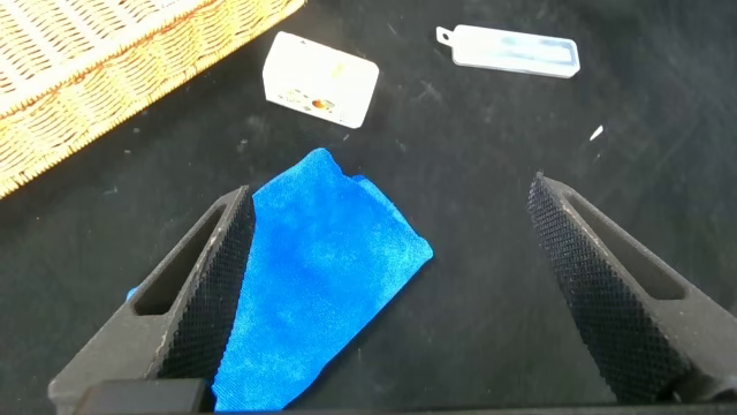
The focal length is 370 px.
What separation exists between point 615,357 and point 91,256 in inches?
11.53

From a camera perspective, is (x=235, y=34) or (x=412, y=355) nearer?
(x=412, y=355)

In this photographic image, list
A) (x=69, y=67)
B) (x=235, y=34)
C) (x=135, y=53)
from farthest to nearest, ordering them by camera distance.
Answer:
(x=235, y=34), (x=135, y=53), (x=69, y=67)

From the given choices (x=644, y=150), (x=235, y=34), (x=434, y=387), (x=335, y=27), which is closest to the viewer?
(x=434, y=387)

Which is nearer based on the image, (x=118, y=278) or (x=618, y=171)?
(x=118, y=278)

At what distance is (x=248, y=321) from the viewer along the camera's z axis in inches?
8.70

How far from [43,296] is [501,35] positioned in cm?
41.9

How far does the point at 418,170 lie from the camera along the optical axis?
0.31m

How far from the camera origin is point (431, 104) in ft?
1.07

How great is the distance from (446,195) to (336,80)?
0.410ft

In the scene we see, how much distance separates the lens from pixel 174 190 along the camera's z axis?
0.887 ft

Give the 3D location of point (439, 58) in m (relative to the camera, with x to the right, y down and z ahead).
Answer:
(0.072, -0.136, 0.341)

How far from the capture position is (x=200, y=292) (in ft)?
0.26

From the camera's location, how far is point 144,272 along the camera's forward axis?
0.25 m

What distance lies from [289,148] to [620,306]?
0.820 ft

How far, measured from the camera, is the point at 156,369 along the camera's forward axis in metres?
0.06

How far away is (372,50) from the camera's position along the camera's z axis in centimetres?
33.1

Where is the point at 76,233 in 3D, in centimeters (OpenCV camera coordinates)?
(-19.5, 1.9, 25.3)

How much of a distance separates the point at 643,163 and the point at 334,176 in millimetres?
307

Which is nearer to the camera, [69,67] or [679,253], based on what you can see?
[69,67]

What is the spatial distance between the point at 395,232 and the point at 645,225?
244mm

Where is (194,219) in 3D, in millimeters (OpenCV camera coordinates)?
(-120, 10, 267)

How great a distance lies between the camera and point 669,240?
0.33 meters
